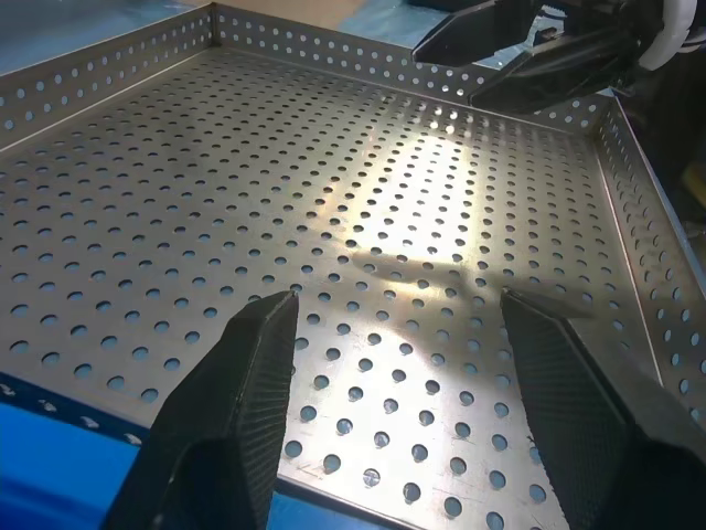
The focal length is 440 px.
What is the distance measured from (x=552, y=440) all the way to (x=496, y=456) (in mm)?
104

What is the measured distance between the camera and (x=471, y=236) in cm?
27.2

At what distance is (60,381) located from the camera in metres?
0.168

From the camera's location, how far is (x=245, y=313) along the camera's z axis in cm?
8.8

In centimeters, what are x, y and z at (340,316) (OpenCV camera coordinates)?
(-0.8, 2.3, 21.1)

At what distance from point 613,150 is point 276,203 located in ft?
0.926

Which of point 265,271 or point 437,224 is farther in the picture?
point 437,224

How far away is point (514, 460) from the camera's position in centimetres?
16.9

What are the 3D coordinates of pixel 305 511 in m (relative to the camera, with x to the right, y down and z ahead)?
(-0.011, 0.053, 0.093)

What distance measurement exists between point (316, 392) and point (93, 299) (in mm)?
113

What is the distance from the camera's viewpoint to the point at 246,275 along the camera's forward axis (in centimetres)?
22.2

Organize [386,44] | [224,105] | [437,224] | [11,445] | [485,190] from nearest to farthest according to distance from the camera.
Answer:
[11,445] → [437,224] → [485,190] → [224,105] → [386,44]

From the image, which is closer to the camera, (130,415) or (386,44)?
(130,415)

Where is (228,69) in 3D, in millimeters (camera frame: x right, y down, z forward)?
(-123, -194, 414)

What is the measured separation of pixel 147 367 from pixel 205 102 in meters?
0.259

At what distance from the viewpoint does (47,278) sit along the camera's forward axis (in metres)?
0.203

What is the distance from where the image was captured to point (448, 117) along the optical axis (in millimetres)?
399

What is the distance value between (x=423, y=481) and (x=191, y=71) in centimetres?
40.0

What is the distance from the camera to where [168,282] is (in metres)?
0.212

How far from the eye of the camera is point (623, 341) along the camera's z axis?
0.225 meters

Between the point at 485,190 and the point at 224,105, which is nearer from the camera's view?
the point at 485,190

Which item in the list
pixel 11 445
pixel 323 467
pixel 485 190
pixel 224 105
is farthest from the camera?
pixel 224 105

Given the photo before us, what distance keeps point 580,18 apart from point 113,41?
32.7 cm
